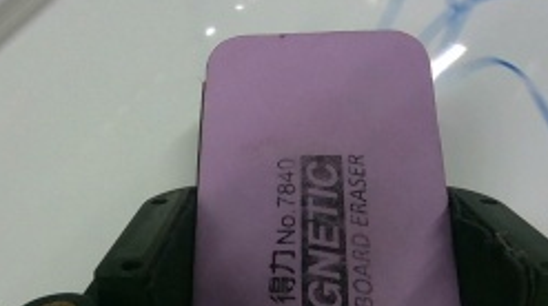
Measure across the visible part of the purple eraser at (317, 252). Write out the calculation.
Physical size: about 4.3 cm
Edge pixels: (196, 252), (451, 252)
Size in the image = 451 - 196 = 255 px
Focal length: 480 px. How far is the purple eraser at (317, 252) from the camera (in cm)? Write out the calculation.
Depth = focal length * physical size / size in the image = 480 * 4.3 / 255 = 8.1 cm
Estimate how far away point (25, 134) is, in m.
0.157
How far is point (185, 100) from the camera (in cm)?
14.8
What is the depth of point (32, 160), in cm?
15.3
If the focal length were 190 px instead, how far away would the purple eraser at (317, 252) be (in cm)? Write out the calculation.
Depth = focal length * physical size / size in the image = 190 * 4.3 / 255 = 3.2 cm
